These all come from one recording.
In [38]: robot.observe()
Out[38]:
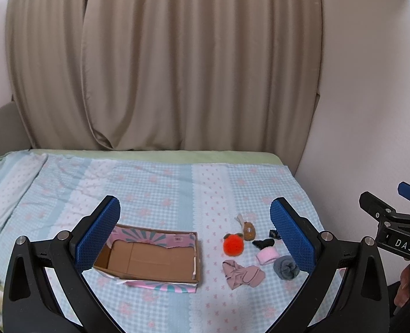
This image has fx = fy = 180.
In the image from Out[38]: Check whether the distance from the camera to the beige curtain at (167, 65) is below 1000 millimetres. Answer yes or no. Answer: yes
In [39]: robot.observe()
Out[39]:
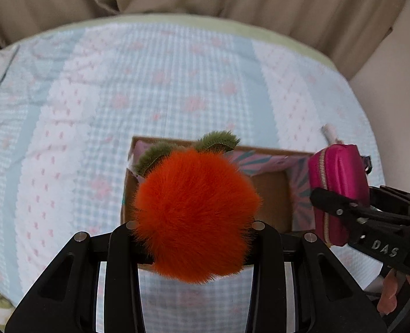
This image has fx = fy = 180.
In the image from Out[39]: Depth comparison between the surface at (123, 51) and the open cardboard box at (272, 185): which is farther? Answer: I'd go with the surface at (123, 51).
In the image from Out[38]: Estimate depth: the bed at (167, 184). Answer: Close to 888 millimetres.
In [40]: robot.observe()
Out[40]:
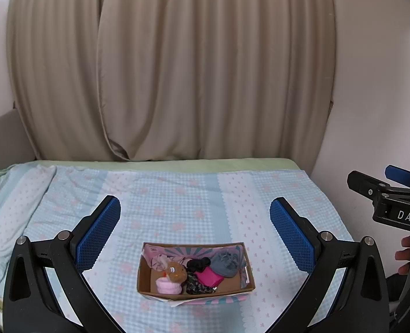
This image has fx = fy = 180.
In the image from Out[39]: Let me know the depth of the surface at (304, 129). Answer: I'd say 450 millimetres.
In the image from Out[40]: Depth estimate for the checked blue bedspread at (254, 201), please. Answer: 826 millimetres, roughly.
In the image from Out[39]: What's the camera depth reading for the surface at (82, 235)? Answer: Looks like 70 millimetres.
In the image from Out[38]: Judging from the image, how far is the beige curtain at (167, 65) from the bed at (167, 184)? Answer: 586 millimetres
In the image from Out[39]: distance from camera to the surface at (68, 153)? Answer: The depth is 331 millimetres.
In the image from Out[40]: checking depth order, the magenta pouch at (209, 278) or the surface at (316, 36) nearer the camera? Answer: Closer: the magenta pouch at (209, 278)
